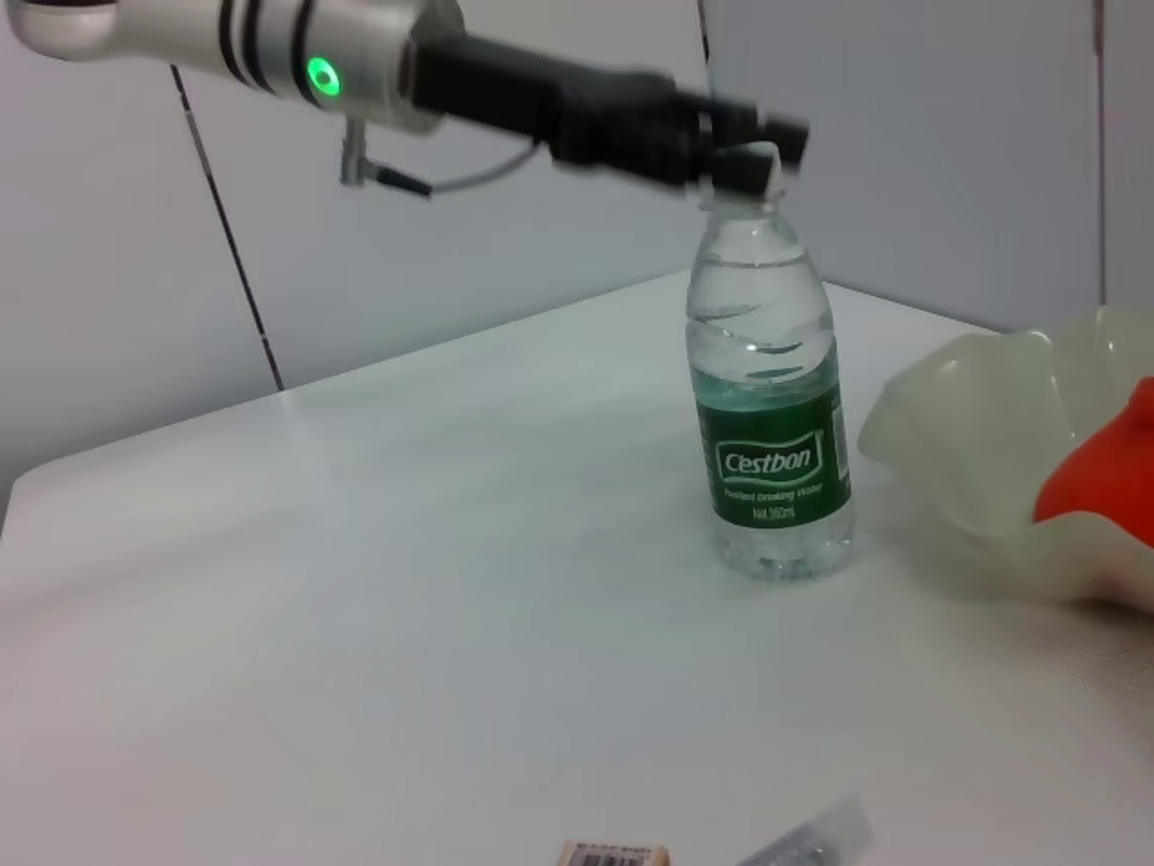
The real width of the bottle is roughly 2.2 in.
The distance between the lens and the bottle is 16.5 in.
Tip to tip, the bottle measures about 6.2 in.
